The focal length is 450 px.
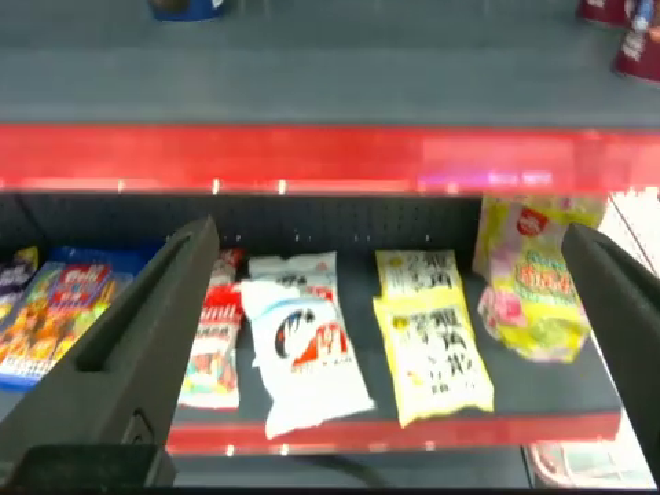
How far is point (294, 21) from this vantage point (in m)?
0.406

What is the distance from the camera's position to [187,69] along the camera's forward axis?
1.099 feet

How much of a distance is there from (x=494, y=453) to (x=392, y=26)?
77.5 centimetres

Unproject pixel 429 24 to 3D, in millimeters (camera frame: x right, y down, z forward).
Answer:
(88, -198, 397)

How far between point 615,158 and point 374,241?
0.447 m

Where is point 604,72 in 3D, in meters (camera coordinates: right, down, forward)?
(0.202, -0.129, 0.322)

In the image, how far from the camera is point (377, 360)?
586 mm

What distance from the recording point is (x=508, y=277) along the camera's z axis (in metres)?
0.561

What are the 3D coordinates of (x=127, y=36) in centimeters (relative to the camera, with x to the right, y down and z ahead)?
(-16.8, -17.6, 39.0)

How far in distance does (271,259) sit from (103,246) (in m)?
0.267

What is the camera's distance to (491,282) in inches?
23.20

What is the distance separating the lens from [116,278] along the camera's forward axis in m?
0.663

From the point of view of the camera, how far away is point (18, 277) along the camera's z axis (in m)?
0.695

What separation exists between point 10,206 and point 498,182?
0.695 meters

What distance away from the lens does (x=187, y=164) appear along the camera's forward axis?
0.934 feet

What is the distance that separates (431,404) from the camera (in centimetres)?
52.9

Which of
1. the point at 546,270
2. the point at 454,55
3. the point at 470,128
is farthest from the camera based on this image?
the point at 546,270

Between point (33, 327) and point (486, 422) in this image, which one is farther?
point (33, 327)

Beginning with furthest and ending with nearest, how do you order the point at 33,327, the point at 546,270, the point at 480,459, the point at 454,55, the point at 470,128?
the point at 480,459, the point at 33,327, the point at 546,270, the point at 454,55, the point at 470,128

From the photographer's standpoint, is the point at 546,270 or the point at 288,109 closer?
the point at 288,109

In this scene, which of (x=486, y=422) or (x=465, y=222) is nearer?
(x=486, y=422)

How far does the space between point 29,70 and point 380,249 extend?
1.612ft

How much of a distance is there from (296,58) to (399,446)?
0.443 metres
